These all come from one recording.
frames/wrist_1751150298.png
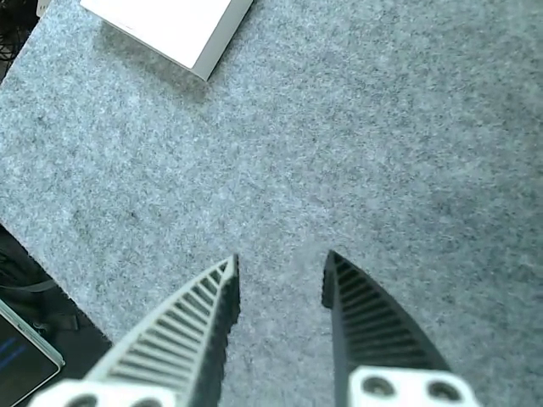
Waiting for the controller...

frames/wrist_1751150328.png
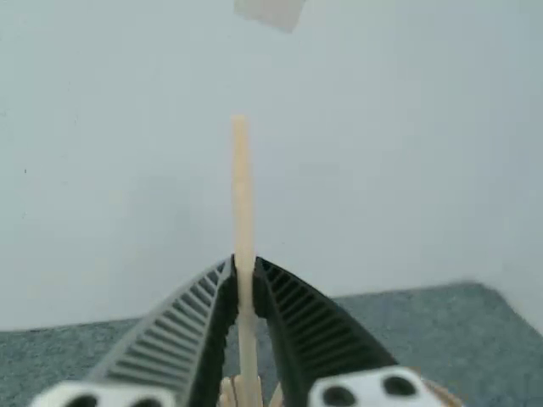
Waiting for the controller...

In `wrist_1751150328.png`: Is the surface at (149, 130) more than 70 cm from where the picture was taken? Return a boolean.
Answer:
False
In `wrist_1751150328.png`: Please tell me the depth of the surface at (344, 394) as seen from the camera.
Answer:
6.7 cm
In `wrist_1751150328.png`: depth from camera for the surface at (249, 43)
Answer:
31.6 cm
